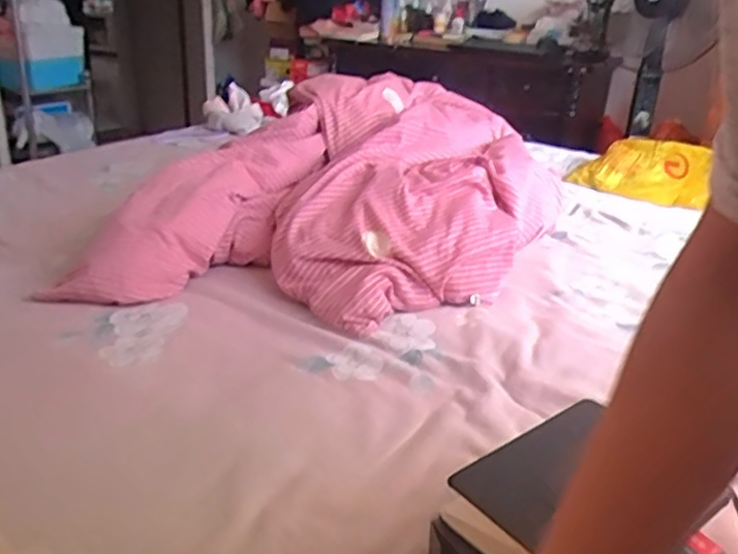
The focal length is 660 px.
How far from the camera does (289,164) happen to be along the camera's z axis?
1156 millimetres

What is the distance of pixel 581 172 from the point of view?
1575mm

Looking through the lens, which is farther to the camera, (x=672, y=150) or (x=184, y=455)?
(x=672, y=150)

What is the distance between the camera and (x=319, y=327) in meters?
0.910

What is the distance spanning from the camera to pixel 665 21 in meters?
1.999

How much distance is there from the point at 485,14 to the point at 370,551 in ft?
8.428

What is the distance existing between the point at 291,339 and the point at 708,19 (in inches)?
72.52

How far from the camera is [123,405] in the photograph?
0.729 meters

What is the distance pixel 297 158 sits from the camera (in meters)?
1.163

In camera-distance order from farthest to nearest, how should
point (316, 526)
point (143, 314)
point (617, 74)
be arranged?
point (617, 74), point (143, 314), point (316, 526)

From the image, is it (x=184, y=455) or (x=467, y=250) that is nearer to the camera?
(x=184, y=455)

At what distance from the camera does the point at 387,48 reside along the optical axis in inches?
107.17

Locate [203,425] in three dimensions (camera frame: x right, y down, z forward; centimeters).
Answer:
(-18.3, 16.4, 72.3)

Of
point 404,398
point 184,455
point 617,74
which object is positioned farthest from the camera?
point 617,74

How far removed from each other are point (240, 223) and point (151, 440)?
17.95 inches

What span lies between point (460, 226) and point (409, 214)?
8.0 cm

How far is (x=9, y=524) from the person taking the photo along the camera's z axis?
55.2 centimetres

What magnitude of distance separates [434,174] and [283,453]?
22.36 inches

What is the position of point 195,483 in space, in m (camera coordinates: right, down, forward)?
(-0.169, 0.201, 0.640)

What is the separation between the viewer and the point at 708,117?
1977 mm

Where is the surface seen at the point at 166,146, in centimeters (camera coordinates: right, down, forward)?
(-56.0, -36.2, 181.8)

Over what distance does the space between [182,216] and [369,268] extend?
309 millimetres

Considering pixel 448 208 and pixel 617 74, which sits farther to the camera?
pixel 617 74
